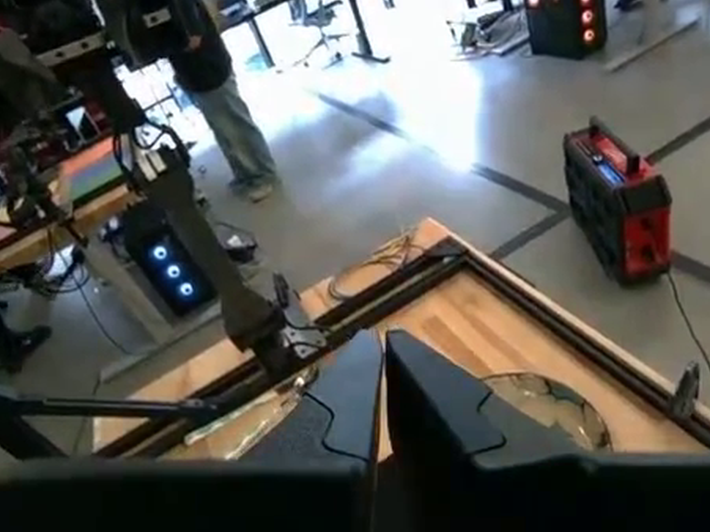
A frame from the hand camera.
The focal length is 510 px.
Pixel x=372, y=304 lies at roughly 92.1 cm from the camera.
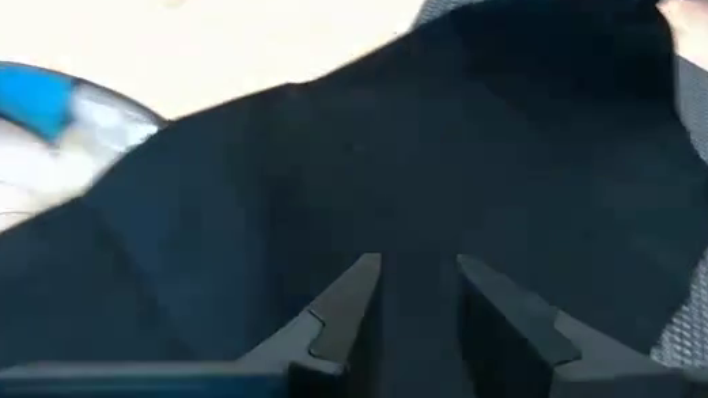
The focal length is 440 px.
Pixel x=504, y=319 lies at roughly 7.2 cm from the camera.
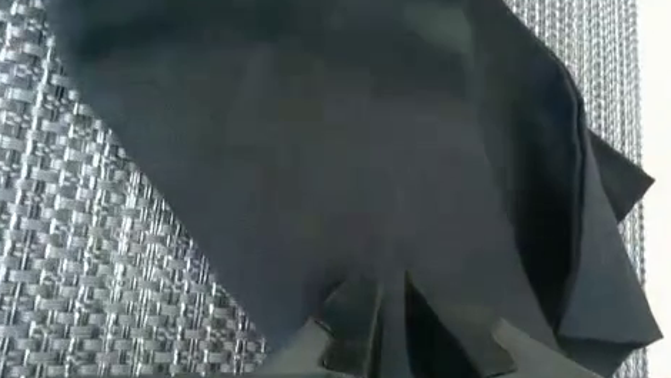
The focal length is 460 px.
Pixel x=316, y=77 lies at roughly 12.8 cm from the camera.
